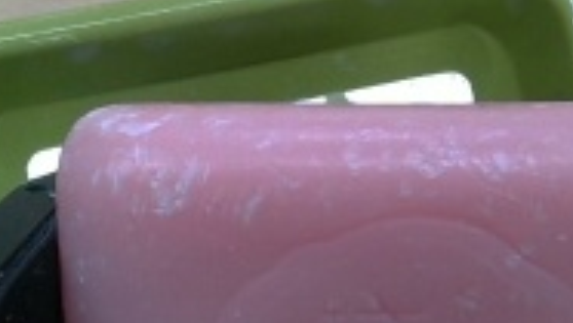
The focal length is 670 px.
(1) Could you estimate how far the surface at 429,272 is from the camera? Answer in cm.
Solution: 7cm.
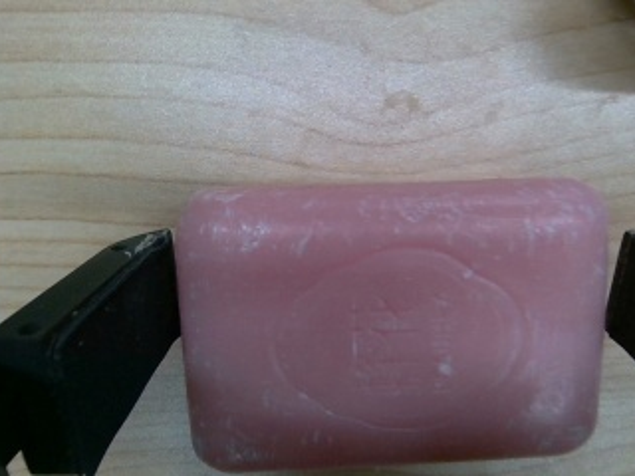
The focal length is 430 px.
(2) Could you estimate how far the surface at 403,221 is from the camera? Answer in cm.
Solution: 7cm.
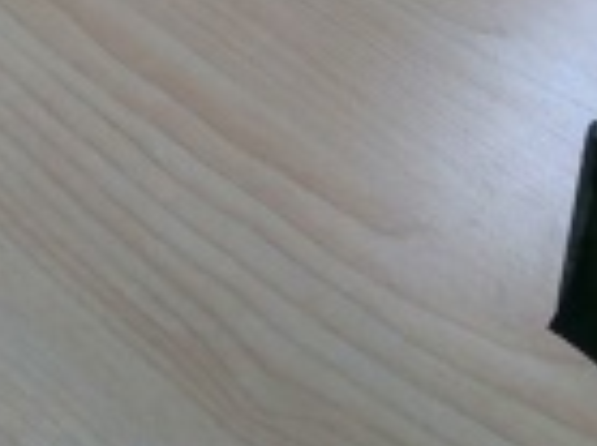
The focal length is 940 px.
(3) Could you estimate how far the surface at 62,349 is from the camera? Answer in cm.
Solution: 19cm.
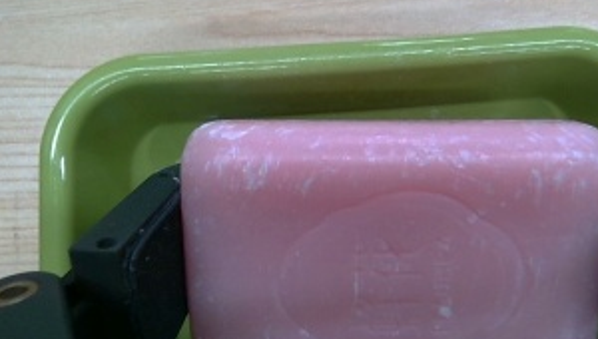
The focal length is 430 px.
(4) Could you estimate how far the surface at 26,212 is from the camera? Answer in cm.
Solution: 13cm.
